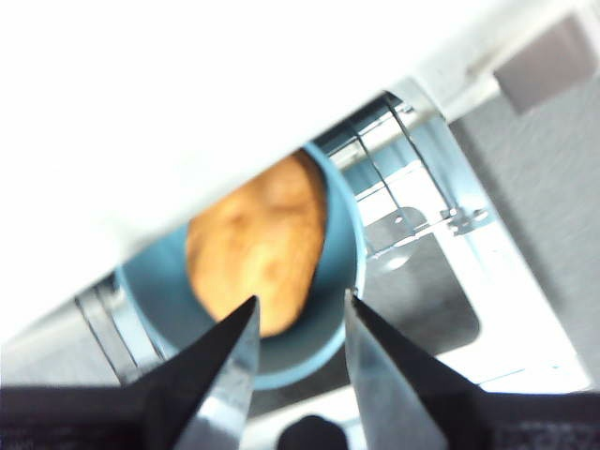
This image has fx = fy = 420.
[INFO] the potato at (258,252) to the spot at pixel (231,359) straight line: 8 cm
[INFO] farther of the blue bowl at (341,245) and the spot at pixel (234,108): the blue bowl at (341,245)
[INFO] the spot at pixel (364,367) range from camera: 11 cm
